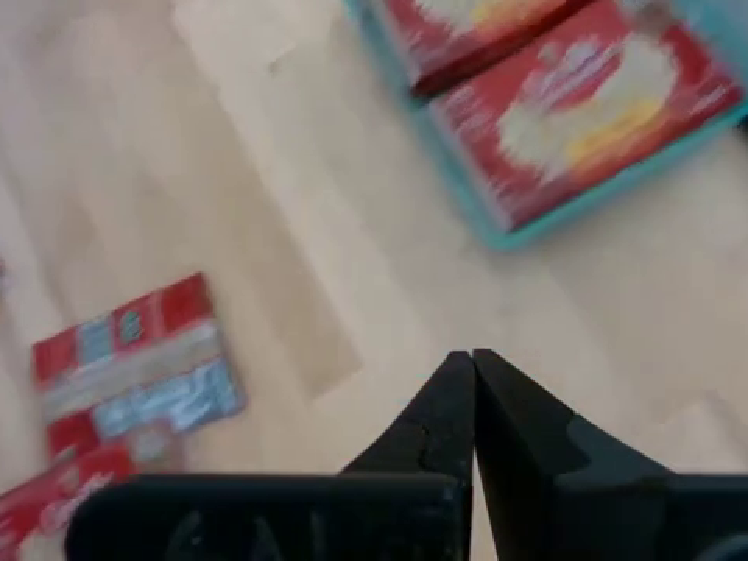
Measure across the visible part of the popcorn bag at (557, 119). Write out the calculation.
Real size: about 15.5 cm
Endpoints: (468, 174), (692, 36)
Size in the image = sqrt((692 - 468)^2 + (174 - 36)^2) = 263 px
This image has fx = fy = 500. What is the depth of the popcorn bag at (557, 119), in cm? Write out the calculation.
Distance = focal length * real size / size in the image = 500 * 15.5 / 263 = 29.5 cm
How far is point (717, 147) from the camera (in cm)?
33.7
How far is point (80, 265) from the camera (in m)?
0.398
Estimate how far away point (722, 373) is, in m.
0.314
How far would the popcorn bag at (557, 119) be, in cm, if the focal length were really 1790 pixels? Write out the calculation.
Distance = focal length * real size / size in the image = 1790 * 15.5 / 263 = 105.5 cm
